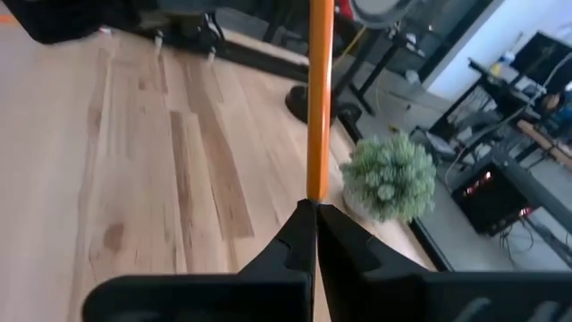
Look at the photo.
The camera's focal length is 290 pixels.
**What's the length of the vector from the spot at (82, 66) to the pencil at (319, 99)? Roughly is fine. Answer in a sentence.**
I get 476 millimeters.

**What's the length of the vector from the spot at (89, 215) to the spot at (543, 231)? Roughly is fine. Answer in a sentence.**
I get 3513 millimeters.

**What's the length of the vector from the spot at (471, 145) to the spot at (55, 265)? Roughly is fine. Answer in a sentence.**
I get 3773 millimeters.

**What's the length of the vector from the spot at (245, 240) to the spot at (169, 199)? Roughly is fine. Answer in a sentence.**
I get 102 millimeters.

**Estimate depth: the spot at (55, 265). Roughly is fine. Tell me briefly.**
243 millimeters from the camera.

